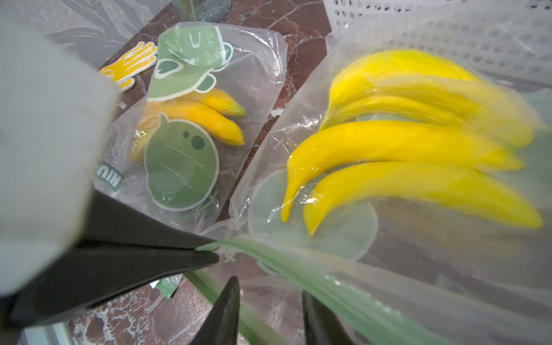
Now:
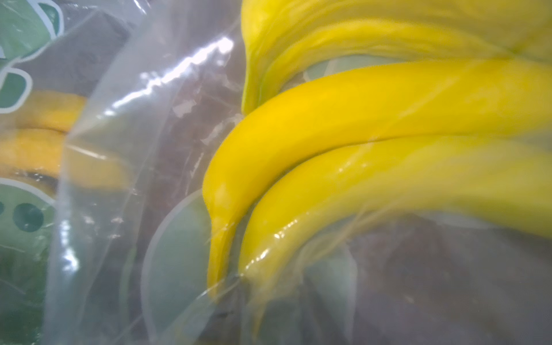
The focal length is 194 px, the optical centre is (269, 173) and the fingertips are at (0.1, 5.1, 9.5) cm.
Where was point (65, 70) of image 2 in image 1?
[230, 79]
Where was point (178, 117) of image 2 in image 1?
[273, 116]
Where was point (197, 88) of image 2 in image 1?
[287, 103]
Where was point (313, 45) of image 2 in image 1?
[366, 104]
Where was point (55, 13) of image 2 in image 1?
[229, 50]
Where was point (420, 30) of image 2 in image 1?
[429, 108]
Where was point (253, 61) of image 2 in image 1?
[331, 106]
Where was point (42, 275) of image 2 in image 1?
[197, 171]
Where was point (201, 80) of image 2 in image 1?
[291, 99]
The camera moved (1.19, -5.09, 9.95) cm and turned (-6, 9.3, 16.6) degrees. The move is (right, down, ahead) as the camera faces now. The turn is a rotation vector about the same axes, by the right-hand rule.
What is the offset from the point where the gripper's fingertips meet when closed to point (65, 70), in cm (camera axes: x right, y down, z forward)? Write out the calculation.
Match in image 1: (230, 79)
Lens distortion: small
With the camera's turn undone = (230, 79) rotated by (6, -9.3, -16.6) degrees = (161, 68)
Shift in x = 161 − 65 = 96 px
Pixels from centre = 161 − 269 = -108 px
Depth = (focal length × move right − pixels from centre × move ahead) / shift = (194 × 1.19 − (-108) × 9.95) / 96 = (230.86 − (-1074.6)) / 96 = 1305.46 / 96 = 13.6 cm
Right of the camera ≈ -14.3 cm
Down from the camera ≈ -6.7 cm
From the fingertips = (right, down, depth) − fingertips = (-14.3, -6.7, 13.6) − (0.1, 5.1, 9.5) = (-14.4, -11.8, 4.1) cm
Between the fingers? no
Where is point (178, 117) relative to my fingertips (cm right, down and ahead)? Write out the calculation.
Match in image 1: (273, 116)
Lens distortion: small
With the camera's turn undone = (273, 116) rotated by (6, -9.3, -16.6) degrees = (221, 98)
Shift in x = 221 − 178 = 43 px
Pixels from centre = 221 − 269 = -48 px
Depth = (focal length × move right − pixels from centre × move ahead) / shift = (194 × 1.19 − (-48) × 9.95) / 43 = (230.86 − (-477.6)) / 43 = 708.46 / 43 = 16.5 cm
Right of the camera ≈ -7.7 cm
Down from the camera ≈ -4.5 cm
From the fingertips = (right, down, depth) − fingertips = (-7.7, -4.5, 16.5) − (0.1, 5.1, 9.5) = (-7.8, -9.6, 7.0) cm
Between the fingers? no
